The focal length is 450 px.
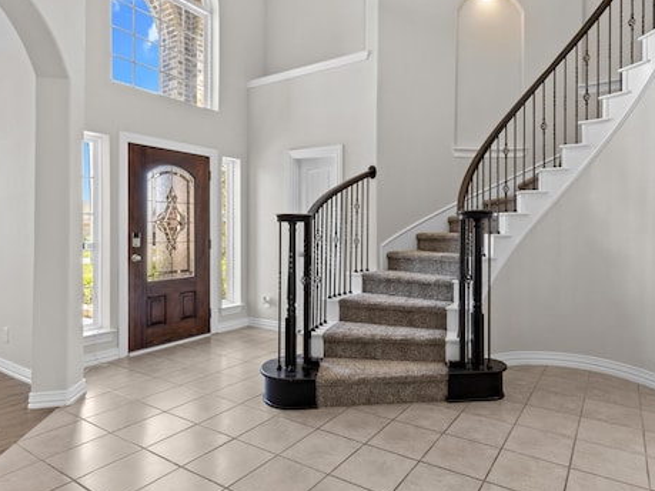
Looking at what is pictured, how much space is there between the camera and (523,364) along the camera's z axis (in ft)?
12.5

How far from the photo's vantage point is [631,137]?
3.26 meters

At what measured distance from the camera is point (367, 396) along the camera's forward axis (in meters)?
3.14

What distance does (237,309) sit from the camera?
5.69 meters

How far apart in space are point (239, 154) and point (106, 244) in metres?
1.91

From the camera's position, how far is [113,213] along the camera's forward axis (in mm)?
4511

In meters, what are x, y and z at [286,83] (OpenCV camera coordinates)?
(-0.48, -1.96, 5.40)

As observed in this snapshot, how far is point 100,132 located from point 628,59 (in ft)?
17.9

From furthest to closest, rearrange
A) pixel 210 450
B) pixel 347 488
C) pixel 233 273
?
pixel 233 273 > pixel 210 450 > pixel 347 488

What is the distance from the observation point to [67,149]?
10.9ft

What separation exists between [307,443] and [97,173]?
331 centimetres

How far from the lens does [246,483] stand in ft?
7.46

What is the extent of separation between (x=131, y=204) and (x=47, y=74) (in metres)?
1.58

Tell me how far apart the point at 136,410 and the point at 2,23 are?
3165mm

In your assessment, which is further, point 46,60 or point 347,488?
point 46,60

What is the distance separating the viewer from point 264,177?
18.5ft

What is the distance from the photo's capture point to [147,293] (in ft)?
15.7

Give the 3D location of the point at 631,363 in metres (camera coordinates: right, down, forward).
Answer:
(2.45, 0.95, 3.40)

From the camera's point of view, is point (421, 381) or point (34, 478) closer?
point (34, 478)

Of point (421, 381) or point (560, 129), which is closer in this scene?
point (421, 381)

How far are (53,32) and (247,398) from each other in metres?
2.83

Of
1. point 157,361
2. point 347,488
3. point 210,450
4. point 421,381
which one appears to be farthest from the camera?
point 157,361

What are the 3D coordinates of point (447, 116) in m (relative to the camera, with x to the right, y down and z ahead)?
(1.34, -1.44, 4.82)
